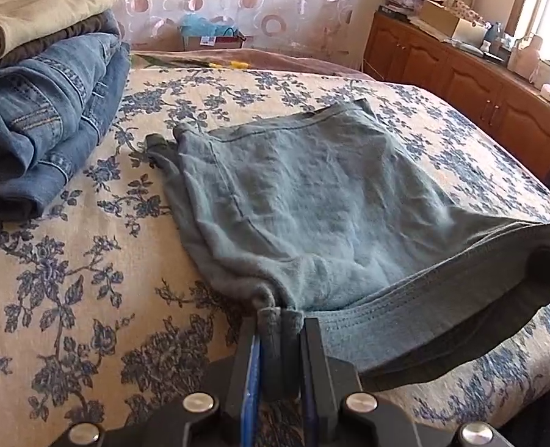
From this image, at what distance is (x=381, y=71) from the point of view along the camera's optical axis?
7.033 ft

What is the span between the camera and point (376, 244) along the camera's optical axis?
0.781 ft

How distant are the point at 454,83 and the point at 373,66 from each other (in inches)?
28.44

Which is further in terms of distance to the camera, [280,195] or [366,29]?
[366,29]

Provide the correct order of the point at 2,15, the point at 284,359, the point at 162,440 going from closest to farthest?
1. the point at 162,440
2. the point at 284,359
3. the point at 2,15

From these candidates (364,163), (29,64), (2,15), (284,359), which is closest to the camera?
(284,359)

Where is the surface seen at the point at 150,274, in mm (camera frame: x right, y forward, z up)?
(-71, 204, -29)

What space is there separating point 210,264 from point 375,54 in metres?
2.360

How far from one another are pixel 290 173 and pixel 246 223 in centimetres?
7.0

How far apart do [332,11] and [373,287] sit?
2256 mm

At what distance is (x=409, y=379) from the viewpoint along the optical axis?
16.3cm

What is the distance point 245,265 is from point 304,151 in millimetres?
145

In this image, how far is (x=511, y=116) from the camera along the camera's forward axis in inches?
51.82

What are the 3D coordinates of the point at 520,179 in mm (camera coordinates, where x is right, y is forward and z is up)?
(319, 411, 60)

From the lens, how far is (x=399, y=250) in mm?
236

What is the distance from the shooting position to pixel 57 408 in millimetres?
134

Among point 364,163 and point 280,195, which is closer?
point 280,195

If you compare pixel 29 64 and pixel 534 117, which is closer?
pixel 29 64

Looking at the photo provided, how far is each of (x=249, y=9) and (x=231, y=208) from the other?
2070mm

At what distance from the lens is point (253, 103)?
16.05 inches

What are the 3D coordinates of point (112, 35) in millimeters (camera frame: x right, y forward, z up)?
(-165, 321, 191)

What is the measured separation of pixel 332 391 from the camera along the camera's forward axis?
81mm

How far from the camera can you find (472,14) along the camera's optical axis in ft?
5.271
